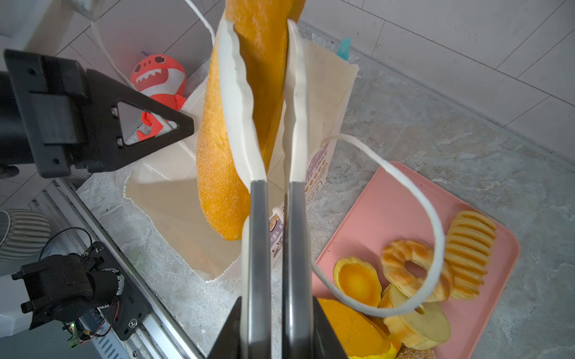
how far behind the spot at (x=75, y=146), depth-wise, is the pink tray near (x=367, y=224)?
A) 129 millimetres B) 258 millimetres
B
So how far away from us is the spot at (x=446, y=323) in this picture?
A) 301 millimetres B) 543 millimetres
A
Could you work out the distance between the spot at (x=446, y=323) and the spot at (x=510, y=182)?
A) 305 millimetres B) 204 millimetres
A
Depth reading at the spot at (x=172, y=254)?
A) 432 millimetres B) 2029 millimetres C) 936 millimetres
A
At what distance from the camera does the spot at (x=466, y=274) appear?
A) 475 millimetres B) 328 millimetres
B
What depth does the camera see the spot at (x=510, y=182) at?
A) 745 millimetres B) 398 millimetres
B
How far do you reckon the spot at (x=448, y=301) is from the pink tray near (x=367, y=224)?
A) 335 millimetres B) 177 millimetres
B
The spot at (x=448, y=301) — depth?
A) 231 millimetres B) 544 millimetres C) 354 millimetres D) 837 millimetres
C
